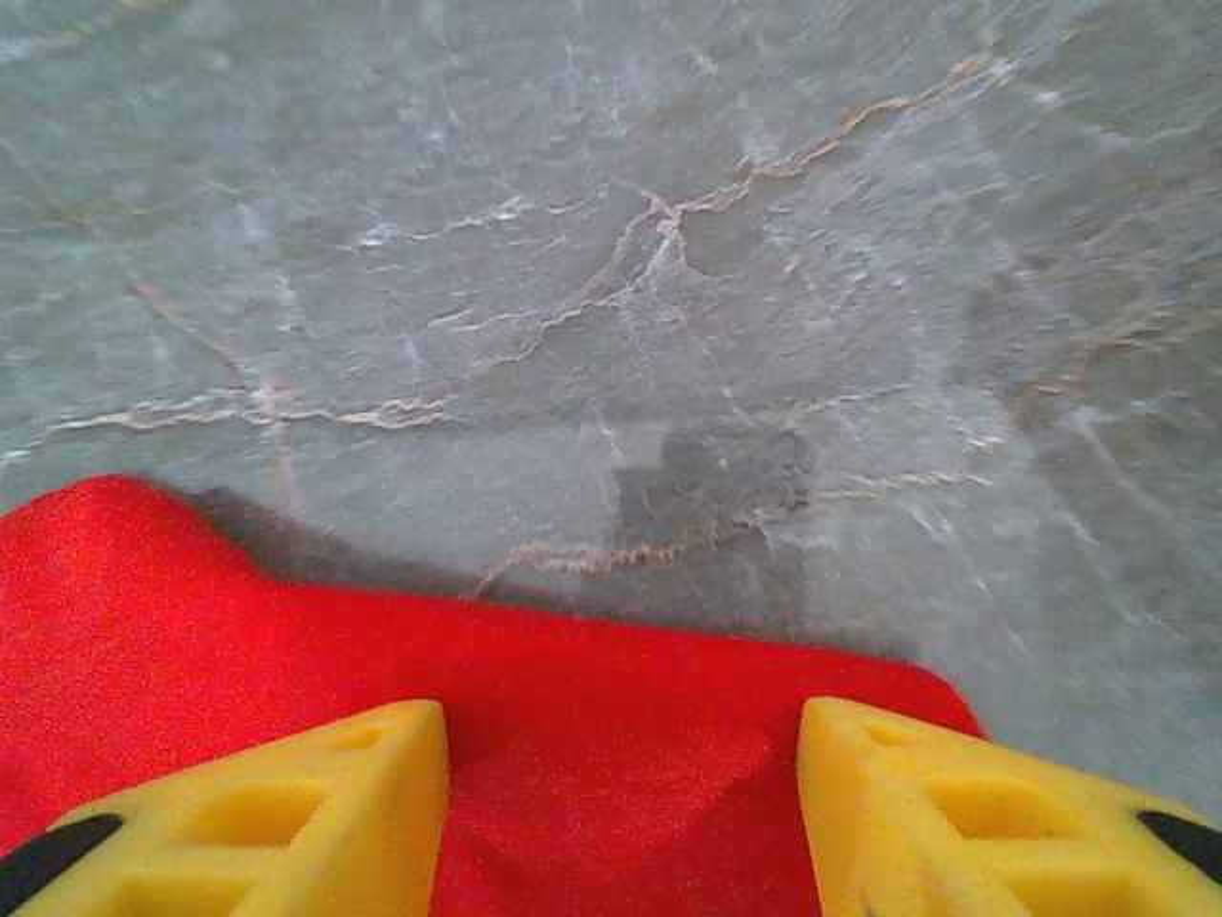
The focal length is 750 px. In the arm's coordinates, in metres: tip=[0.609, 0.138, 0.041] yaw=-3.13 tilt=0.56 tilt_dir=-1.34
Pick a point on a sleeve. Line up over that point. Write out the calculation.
Sleeve: at (611, 736)
Where the gripper would land: (626, 723)
Error right in the image ≈ -0.002 m
Error up in the image ≈ -0.001 m
Image right, in the arm's axes = (cos(yaw), sin(yaw)) = (cos(-3.13), sin(-3.13)) = (-1.000, -0.012)
Image up, in the arm's axes = (-sin(yaw), cos(yaw)) = (0.012, -1.000)
Move = error right * image right + error up * image up = -0.002 * (-1.000, -0.012) + (-0.001) * (0.012, -1.000) = (0.002, 0.001) m
Target = tip + move = (0.609, 0.138) + (0.002, 0.001) = (0.611, 0.139) m
Length of the move = sqrt(0.002^2 + 0.001^2) = 0.002 m
Lined up before the move (within 0.02 m)? 0.002 < 0.02, so yes
